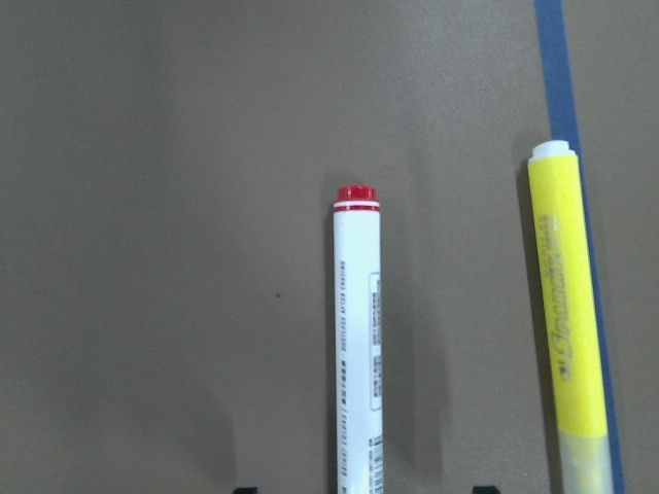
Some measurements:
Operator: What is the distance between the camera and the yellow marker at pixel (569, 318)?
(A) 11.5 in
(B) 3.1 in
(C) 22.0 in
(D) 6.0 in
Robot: D
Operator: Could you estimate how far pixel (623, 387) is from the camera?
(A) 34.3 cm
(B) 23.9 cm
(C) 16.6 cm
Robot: C
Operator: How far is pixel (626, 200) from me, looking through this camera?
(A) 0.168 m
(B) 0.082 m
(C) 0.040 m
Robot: A
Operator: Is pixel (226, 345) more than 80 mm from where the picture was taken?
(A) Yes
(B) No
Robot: A
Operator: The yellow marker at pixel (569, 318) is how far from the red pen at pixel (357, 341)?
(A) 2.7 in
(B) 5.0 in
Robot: A
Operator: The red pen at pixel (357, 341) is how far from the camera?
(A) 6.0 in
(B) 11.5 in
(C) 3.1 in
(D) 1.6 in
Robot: A
